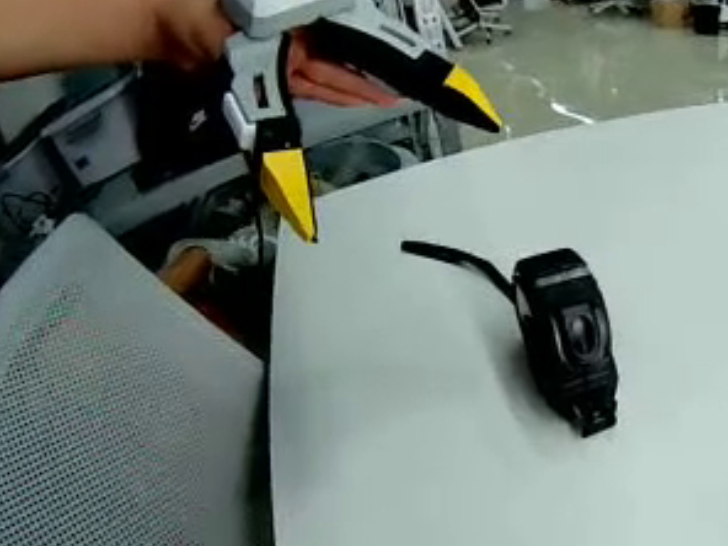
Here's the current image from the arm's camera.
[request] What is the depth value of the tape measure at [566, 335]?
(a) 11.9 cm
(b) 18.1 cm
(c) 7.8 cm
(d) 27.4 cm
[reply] d
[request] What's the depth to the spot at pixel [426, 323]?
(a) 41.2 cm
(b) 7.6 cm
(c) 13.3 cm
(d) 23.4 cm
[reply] a
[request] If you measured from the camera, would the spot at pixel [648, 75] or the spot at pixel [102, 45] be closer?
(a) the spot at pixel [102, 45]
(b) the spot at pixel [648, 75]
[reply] a
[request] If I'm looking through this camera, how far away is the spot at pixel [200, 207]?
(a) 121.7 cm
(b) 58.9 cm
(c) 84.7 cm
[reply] a
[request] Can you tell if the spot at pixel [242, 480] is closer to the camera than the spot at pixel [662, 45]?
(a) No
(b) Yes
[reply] b
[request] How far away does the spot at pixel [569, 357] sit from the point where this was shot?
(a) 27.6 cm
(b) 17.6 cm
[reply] a
